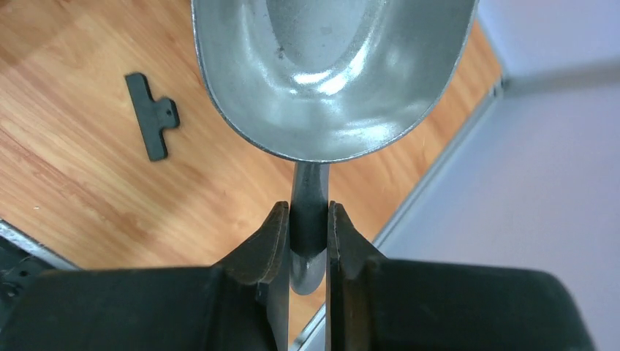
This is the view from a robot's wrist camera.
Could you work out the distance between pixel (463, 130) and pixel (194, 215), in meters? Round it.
0.50 m

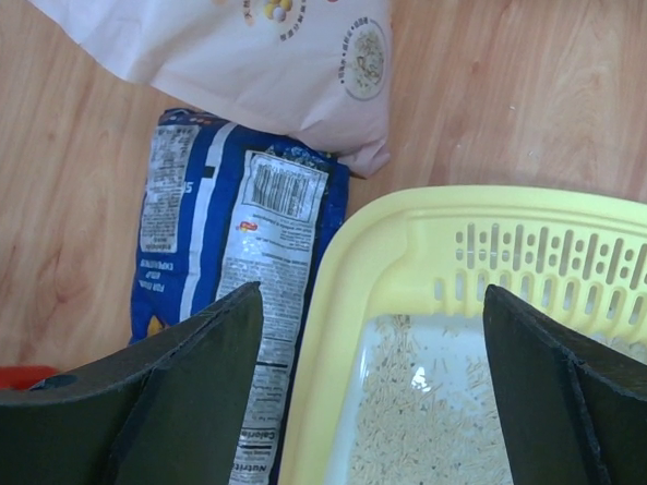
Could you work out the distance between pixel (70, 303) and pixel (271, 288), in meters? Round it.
0.21 m

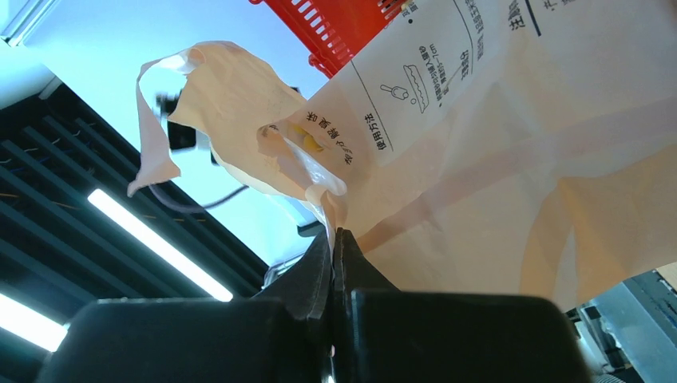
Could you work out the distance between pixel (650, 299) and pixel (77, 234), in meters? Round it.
2.50 m

